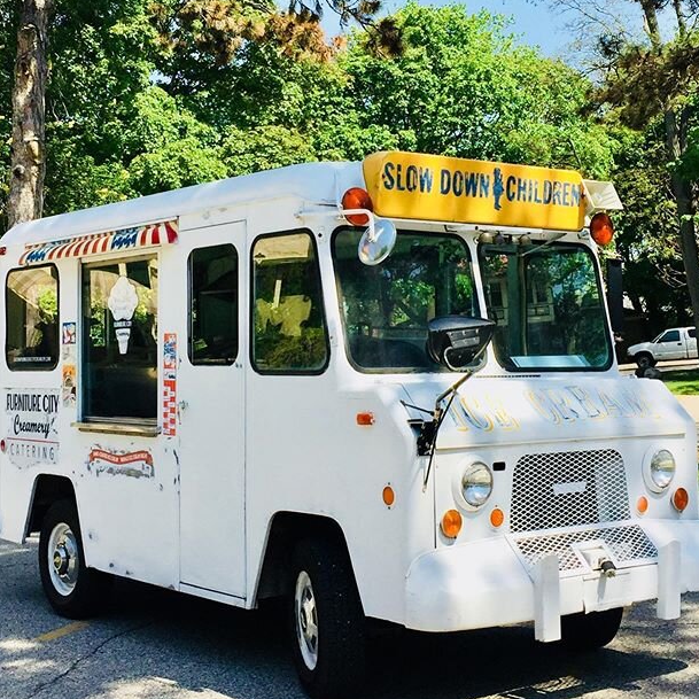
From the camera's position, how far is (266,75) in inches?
1104

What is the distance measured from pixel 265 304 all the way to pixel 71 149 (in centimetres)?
1654

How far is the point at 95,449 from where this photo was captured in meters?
7.33

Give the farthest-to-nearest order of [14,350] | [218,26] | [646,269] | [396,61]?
[646,269] → [396,61] → [218,26] → [14,350]

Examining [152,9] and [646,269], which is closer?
[152,9]

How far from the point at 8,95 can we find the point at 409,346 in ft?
53.2

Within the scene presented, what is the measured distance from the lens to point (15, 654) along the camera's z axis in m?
6.74

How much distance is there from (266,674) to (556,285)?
2.67 meters

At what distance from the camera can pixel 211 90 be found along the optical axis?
27979 millimetres

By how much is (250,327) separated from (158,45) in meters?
13.6

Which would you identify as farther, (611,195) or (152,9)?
(152,9)

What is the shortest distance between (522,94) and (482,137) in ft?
7.42

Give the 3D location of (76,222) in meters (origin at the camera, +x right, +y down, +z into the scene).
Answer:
(-1.84, -0.86, 7.72)

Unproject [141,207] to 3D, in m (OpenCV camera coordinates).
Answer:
(-1.28, -0.88, 7.04)

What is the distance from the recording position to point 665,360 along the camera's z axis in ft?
155

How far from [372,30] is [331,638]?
37.3ft

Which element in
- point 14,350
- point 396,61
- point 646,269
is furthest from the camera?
point 646,269

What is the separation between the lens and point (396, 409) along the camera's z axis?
515 cm

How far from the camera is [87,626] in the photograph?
24.4ft

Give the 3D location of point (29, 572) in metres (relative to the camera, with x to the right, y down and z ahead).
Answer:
(-2.62, 1.82, 9.38)

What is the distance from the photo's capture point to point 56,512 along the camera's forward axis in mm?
7824

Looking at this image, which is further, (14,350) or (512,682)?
(14,350)

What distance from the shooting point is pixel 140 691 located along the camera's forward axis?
19.4ft
